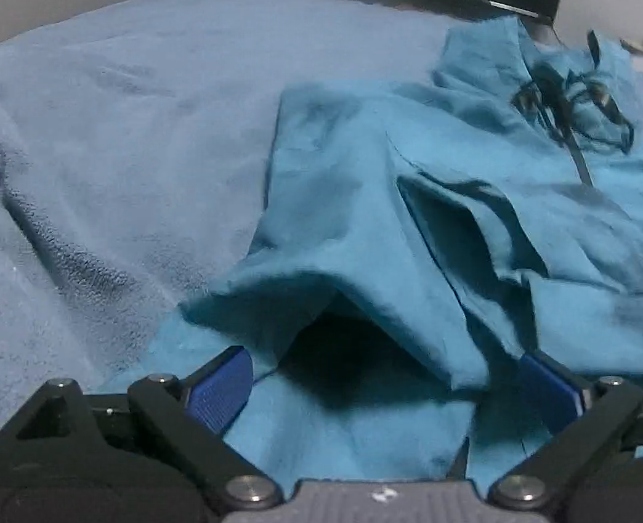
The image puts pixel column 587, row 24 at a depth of 149.7cm.
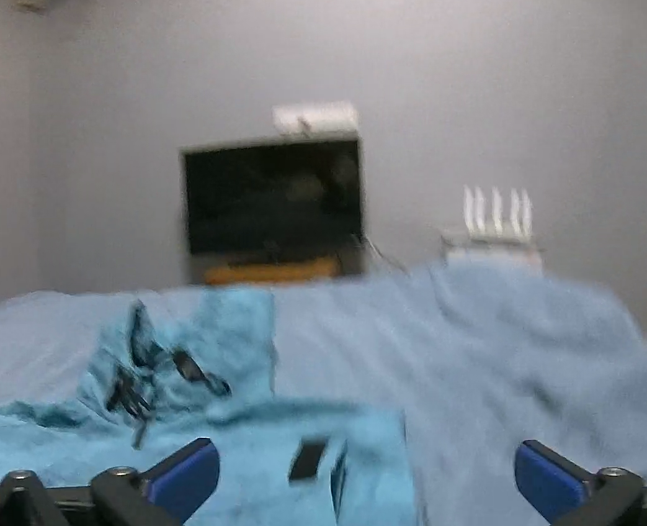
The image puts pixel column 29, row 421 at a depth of 47.8cm.
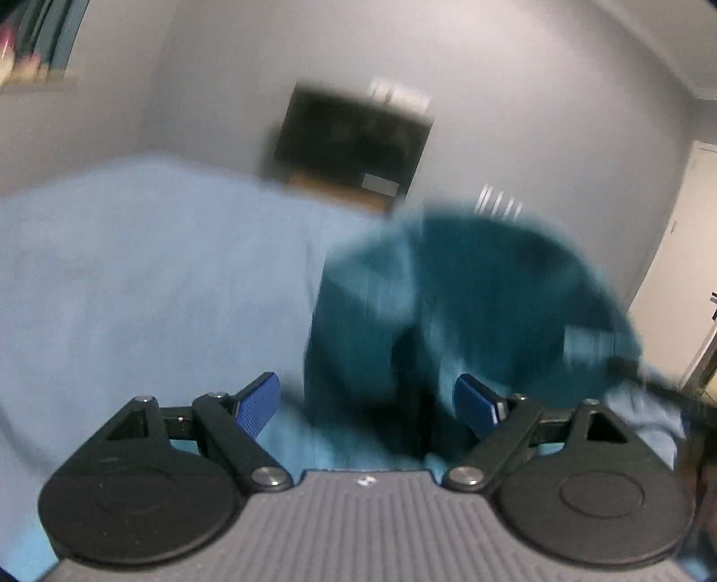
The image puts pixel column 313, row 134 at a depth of 173.5cm.
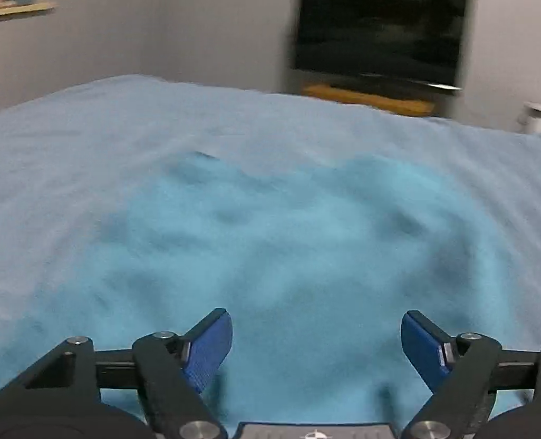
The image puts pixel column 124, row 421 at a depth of 6.0cm.
